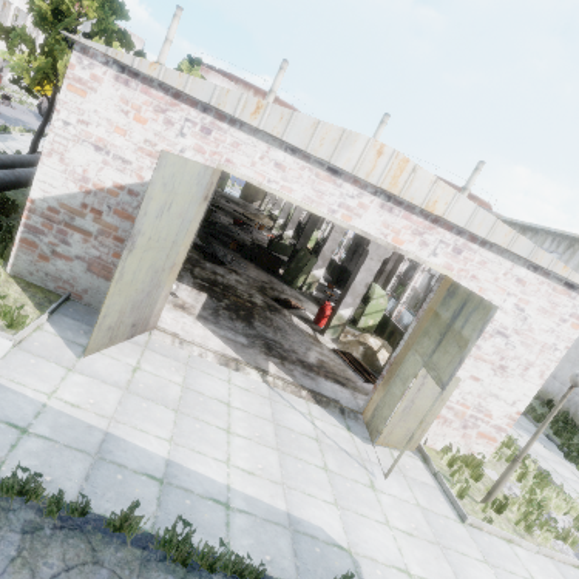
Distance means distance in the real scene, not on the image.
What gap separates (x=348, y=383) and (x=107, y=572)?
989 centimetres

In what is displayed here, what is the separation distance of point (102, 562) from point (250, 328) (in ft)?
32.5

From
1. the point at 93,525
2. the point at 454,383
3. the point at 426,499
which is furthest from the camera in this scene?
the point at 454,383

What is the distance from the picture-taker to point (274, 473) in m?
8.18

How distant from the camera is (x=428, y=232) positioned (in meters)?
11.3

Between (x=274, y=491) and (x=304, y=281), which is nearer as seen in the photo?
(x=274, y=491)

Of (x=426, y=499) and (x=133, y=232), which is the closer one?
(x=133, y=232)

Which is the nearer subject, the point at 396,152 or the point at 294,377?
the point at 396,152

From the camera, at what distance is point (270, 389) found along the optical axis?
11363mm

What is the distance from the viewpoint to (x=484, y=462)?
12414 millimetres

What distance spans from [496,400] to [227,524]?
8.50m

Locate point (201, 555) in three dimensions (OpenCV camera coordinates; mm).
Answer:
(-1050, 3153, 5564)

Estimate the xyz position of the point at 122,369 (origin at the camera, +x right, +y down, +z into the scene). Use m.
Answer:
(-3.16, 1.51, 8.92)

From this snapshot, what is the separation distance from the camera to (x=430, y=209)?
1093 cm

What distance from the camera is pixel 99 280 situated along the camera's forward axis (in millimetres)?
10722

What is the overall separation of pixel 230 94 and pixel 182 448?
6.74 m

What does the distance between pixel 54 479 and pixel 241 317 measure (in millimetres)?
9765

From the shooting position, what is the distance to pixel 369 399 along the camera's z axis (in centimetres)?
1238

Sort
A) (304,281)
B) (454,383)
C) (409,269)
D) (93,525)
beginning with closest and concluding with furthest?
(93,525) < (454,383) < (304,281) < (409,269)

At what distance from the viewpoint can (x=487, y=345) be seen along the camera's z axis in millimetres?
12193

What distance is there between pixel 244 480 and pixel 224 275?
40.5ft

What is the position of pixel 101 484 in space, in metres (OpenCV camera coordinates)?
(-2.43, 2.51, 5.96)

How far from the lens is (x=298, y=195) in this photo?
35.3 feet
